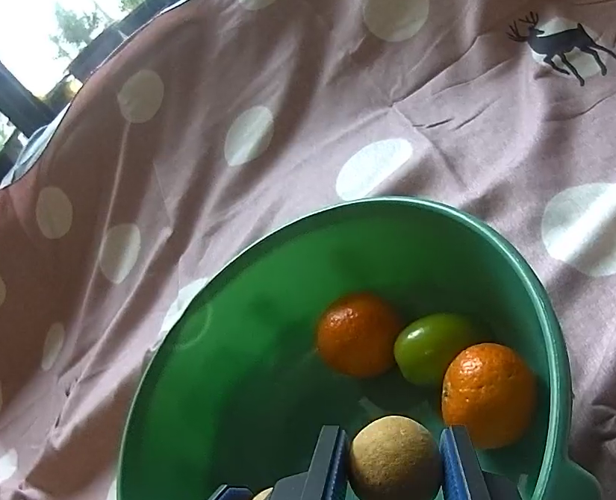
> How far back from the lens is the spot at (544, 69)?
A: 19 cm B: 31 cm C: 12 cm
B
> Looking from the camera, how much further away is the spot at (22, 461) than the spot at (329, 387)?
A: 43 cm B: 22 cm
B
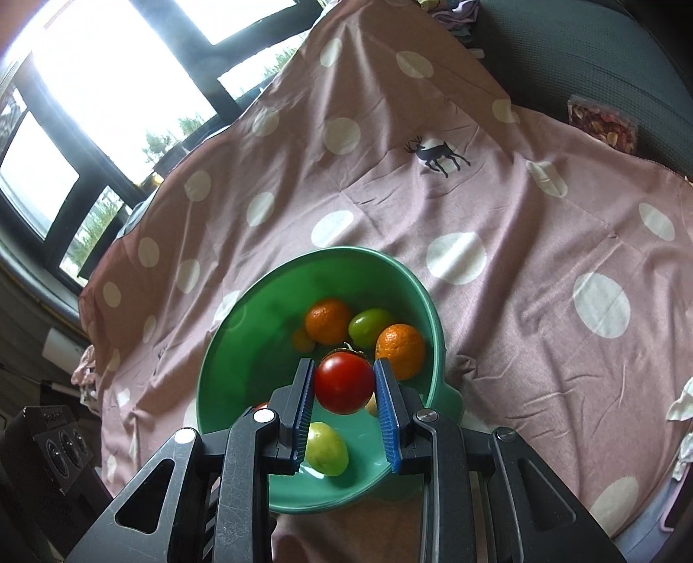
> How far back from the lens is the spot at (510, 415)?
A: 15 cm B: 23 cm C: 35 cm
A
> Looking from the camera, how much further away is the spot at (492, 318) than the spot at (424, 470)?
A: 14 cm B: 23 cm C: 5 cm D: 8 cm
A
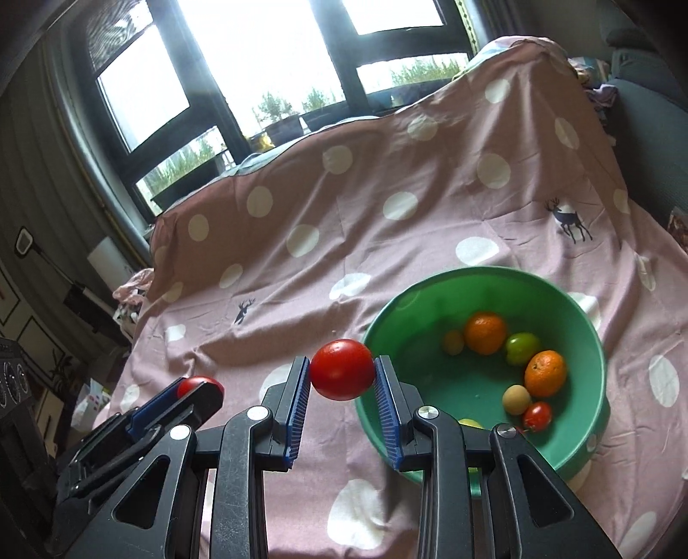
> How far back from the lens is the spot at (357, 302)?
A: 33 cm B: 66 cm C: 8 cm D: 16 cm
A
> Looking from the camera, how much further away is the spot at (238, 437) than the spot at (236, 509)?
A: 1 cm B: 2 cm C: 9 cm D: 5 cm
B
